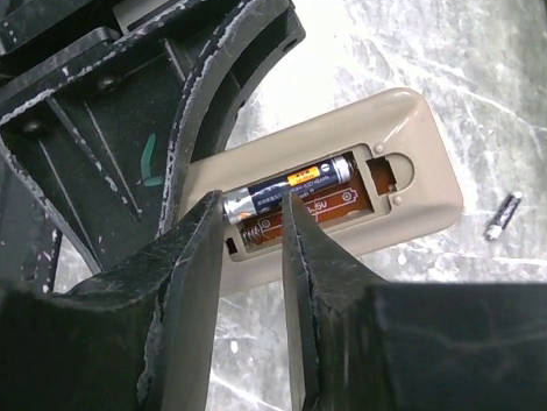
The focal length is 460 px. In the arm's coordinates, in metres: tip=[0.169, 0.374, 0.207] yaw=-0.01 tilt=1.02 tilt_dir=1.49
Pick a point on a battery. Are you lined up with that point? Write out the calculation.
Battery: pixel (255, 199)
Where the gripper would land if it went straight down: (251, 204)
Offset right in the picture: about 0.001 m
Offset up in the picture: about 0.001 m
Picture right, in the arm's axes = (cos(yaw), sin(yaw)) = (cos(-0.01), sin(-0.01)) = (1.000, -0.010)
Picture up, in the arm's axes = (-sin(yaw), cos(yaw)) = (0.010, 1.000)
Move = offset right * picture right + offset up * picture up = 0.001 * (1.000, -0.010) + 0.001 * (0.010, 1.000) = (0.001, 0.001) m
Goal = tip + move = (0.169, 0.374) + (0.001, 0.001) = (0.170, 0.375) m
Length of the move = sqrt(0.001^2 + 0.001^2) = 0.001 m
Lined up (within 0.02 m)? 0.001 < 0.02, so yes
